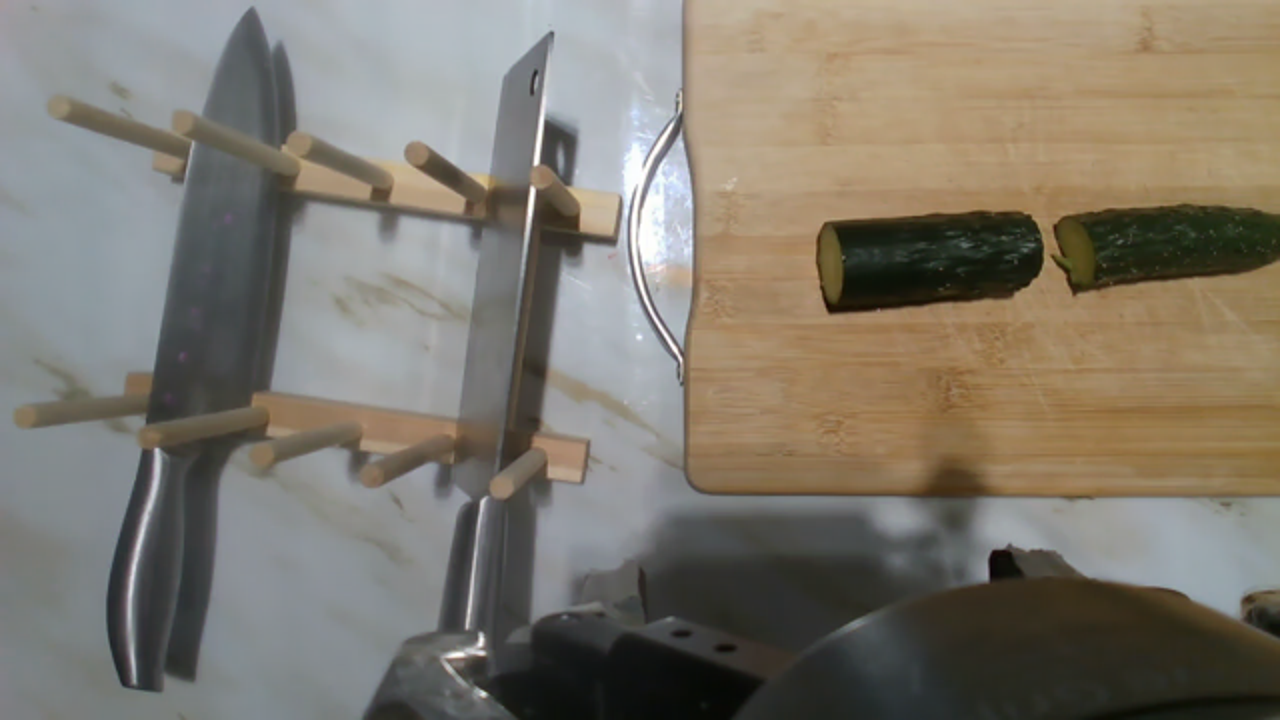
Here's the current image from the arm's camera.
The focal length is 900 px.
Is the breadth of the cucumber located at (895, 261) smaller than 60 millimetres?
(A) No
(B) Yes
B
